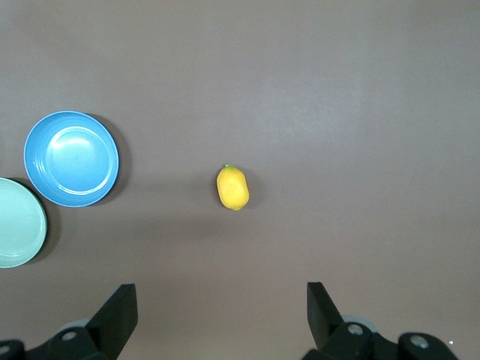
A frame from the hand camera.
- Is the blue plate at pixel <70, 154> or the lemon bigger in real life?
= blue plate
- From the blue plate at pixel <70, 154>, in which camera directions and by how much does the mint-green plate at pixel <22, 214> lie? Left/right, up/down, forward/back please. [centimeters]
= left by 11.5, down by 12.8, forward by 1.7
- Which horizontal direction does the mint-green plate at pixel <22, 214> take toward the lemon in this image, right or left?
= right
